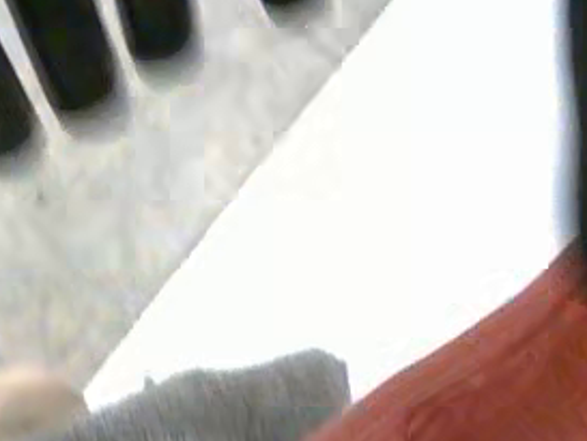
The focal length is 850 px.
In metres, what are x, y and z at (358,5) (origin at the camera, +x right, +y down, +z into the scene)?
(0.045, -0.150, 0.595)

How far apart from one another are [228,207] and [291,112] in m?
0.080

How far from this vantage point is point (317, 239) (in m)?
0.422

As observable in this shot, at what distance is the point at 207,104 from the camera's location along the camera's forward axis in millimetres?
563

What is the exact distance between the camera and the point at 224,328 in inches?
17.22

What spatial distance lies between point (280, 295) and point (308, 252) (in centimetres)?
2.6

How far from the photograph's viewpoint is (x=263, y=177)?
0.556 metres

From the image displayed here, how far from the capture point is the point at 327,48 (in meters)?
0.591

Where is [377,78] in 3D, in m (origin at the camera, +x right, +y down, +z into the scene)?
(0.050, -0.085, 0.509)

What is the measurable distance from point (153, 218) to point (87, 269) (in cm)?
5.5

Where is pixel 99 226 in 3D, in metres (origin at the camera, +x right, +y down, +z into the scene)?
(-0.125, 0.004, 0.545)

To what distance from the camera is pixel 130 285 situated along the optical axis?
55.6cm

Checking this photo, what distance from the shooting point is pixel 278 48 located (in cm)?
57.7

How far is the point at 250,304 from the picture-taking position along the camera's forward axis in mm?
430

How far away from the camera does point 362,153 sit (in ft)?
1.472
